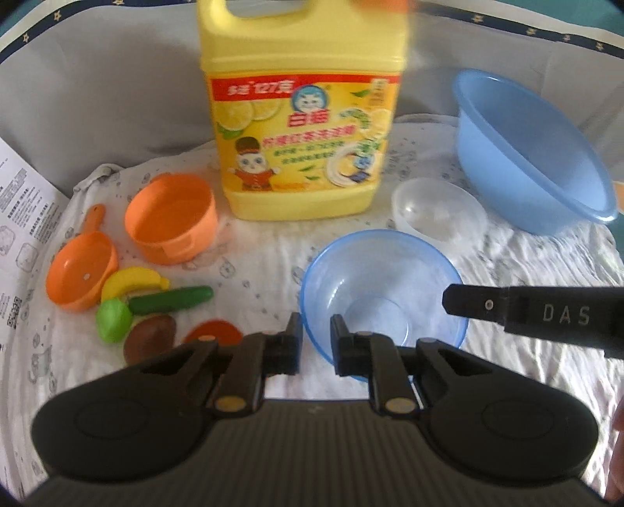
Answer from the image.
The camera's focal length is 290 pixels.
The surface at (423, 216) and the surface at (279, 65): which is further from the camera? Reply in plain English.
In this photo, of the surface at (423, 216) and the surface at (279, 65), the more distant one is the surface at (423, 216).
Let me know the depth of the surface at (99, 291). Use inches. Reply in plain English.
In camera coordinates, the surface at (99, 291) has a depth of 8.0 in.
Is the surface at (305, 419) out past 5 in from the camera?
no
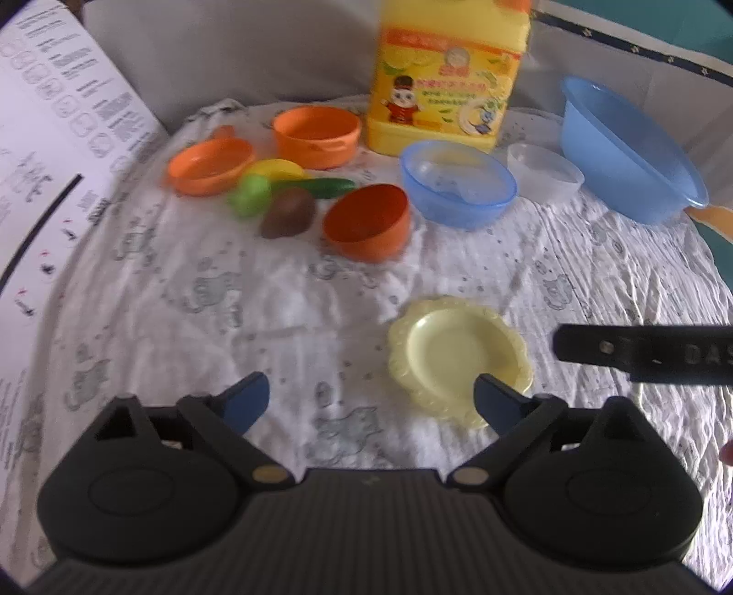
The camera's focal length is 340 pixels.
The surface at (347, 36) and the surface at (472, 82): which is further from the camera? Reply in plain English.
In this photo, of the surface at (347, 36) and the surface at (472, 82), the more distant one is the surface at (347, 36).
Let me know the depth of the surface at (458, 93). Use inches. Reply in plain English.
In camera coordinates, the surface at (458, 93) has a depth of 11.5 in.
Is the surface at (298, 104) out past 24 in from the camera?
no
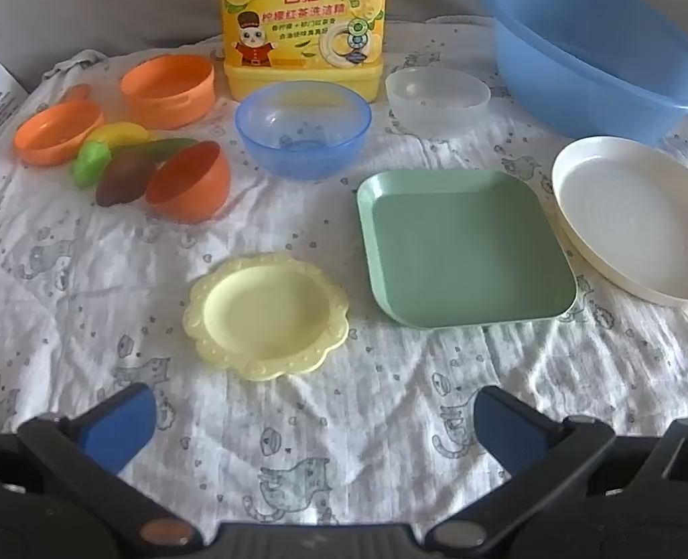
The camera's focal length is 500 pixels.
The surface at (67, 192) and the surface at (455, 96): which is further from the camera? Reply in plain English.
In this photo, of the surface at (67, 192) and the surface at (455, 96), the more distant one is the surface at (455, 96).
Let me know the depth of the surface at (248, 440). Use inches. Reply in plain English.
In camera coordinates, the surface at (248, 440) has a depth of 9.8 in.
Is the surface at (470, 246) out past 30 in from the camera?
no
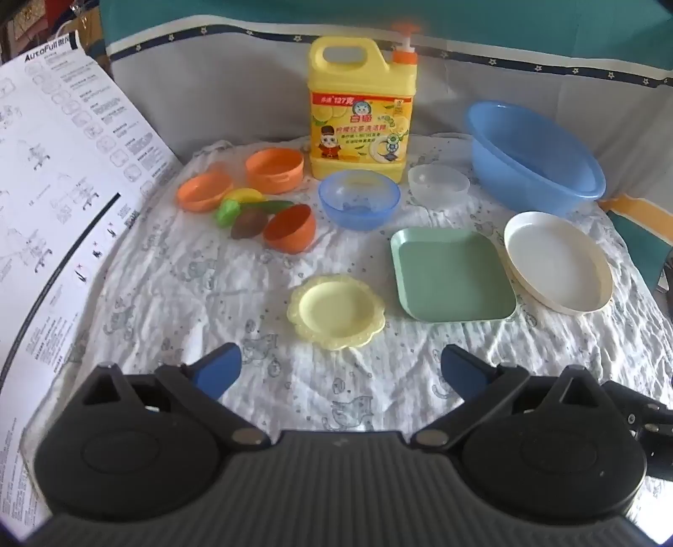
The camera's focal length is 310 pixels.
The surface at (559, 136) and the surface at (258, 330): which is further from the camera? Reply in plain English.
In this photo, of the surface at (559, 136) and the surface at (258, 330), the more distant one is the surface at (559, 136).
Let me know the depth of the surface at (519, 115). Use inches. Reply in plain English.
In camera coordinates, the surface at (519, 115) has a depth of 19.0 in.
Is the surface at (492, 410) out past 5.1 in from the camera?
no
